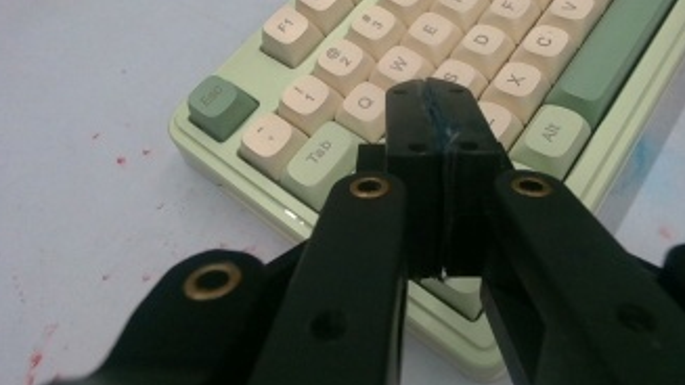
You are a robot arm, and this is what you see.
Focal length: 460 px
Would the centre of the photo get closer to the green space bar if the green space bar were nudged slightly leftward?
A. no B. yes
B. yes
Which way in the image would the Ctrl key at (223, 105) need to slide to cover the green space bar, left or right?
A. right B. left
A. right
